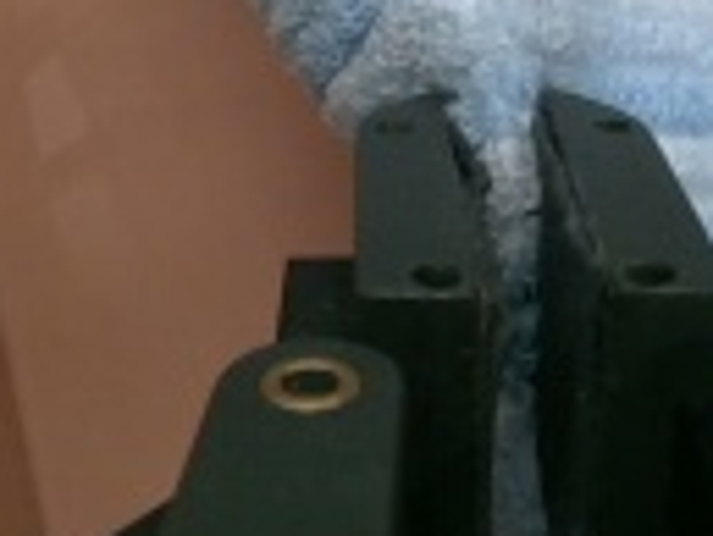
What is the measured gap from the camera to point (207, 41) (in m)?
0.233

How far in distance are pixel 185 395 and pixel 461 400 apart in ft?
0.410

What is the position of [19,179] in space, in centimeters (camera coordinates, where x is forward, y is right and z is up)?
(21.8, -6.1, 1.6)

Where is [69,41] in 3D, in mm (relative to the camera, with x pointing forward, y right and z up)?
(233, -56, 45)

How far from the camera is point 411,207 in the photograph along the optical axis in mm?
90

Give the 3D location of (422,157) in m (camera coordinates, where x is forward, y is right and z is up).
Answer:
(0.097, 0.005, 0.009)

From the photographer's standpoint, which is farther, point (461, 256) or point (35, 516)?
point (35, 516)

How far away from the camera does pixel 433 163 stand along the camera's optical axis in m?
0.096

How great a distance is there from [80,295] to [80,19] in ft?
0.199

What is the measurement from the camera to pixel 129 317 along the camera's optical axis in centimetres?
20.6

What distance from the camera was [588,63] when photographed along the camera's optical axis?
120 mm

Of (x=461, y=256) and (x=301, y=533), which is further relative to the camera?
(x=461, y=256)

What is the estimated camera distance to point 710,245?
83 millimetres

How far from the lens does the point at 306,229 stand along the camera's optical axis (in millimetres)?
214

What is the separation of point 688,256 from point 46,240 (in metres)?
0.152

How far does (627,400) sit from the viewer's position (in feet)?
0.265

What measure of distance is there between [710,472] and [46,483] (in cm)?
13.9

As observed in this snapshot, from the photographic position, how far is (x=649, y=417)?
0.081 meters

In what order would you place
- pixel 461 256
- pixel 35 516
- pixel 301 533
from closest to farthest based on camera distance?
pixel 301 533, pixel 461 256, pixel 35 516

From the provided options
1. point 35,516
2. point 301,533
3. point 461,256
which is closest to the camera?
point 301,533

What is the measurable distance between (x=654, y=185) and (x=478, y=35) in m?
0.027
